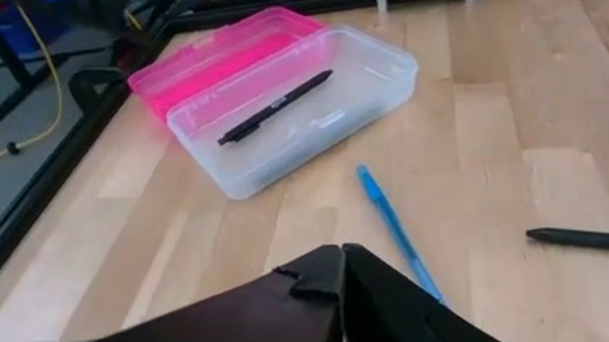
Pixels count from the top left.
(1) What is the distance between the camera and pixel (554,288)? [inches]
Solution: Roughly 11.2 in.
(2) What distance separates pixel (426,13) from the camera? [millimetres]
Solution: Roughly 580 mm.
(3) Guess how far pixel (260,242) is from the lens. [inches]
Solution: Roughly 14.1 in.
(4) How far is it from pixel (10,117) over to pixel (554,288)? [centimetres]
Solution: Roughly 276.0 cm.
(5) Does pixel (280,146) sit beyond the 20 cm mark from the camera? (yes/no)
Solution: Yes.
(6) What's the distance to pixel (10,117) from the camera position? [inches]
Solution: Roughly 96.0 in.
